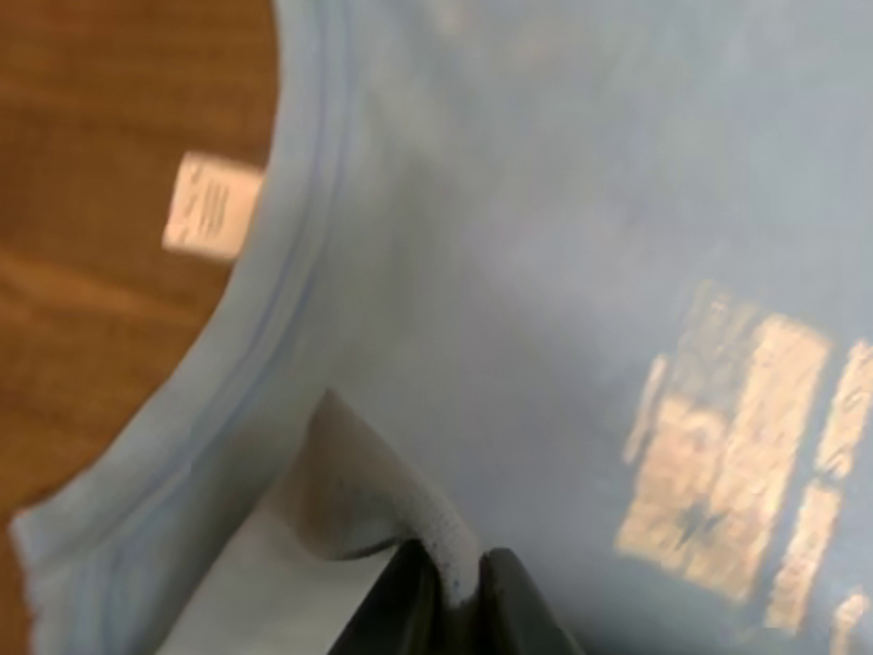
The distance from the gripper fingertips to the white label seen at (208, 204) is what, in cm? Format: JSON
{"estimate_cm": 14.5}
